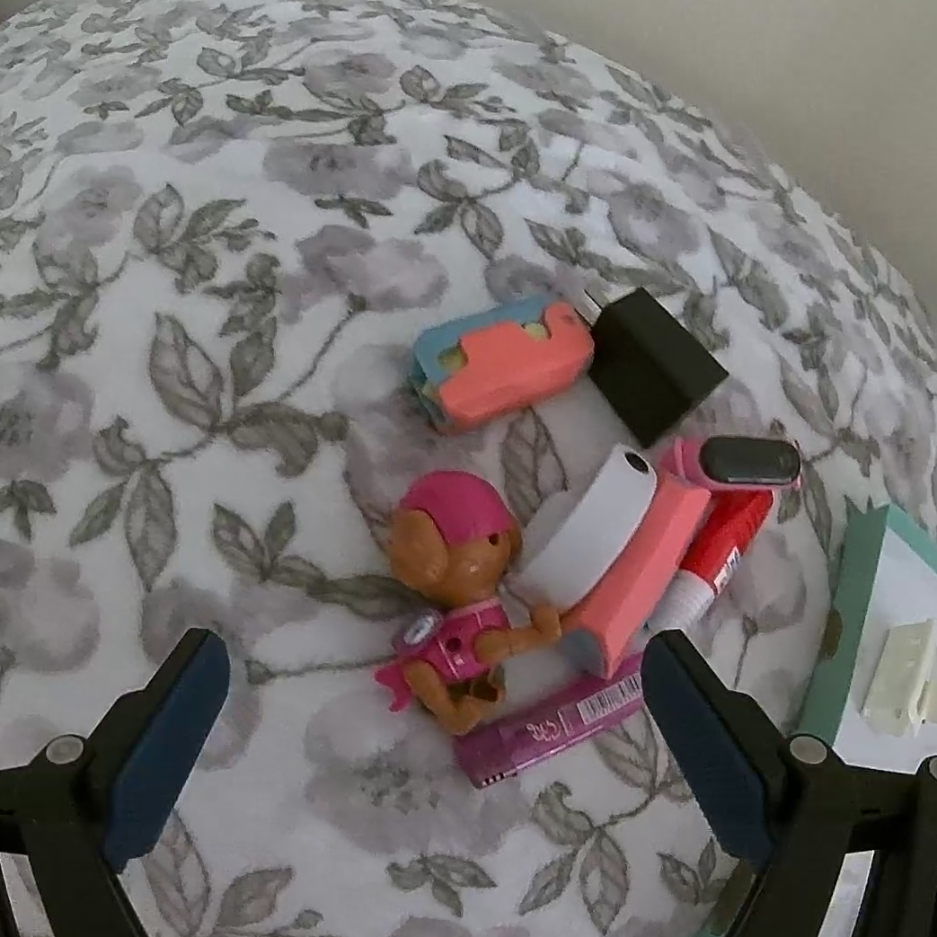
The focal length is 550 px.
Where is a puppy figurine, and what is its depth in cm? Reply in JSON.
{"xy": [451, 530], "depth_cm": 15.5}
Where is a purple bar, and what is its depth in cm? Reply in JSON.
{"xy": [591, 704], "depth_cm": 16.8}
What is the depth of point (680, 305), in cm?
24.3
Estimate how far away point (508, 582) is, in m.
0.17
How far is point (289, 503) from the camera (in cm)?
18.6
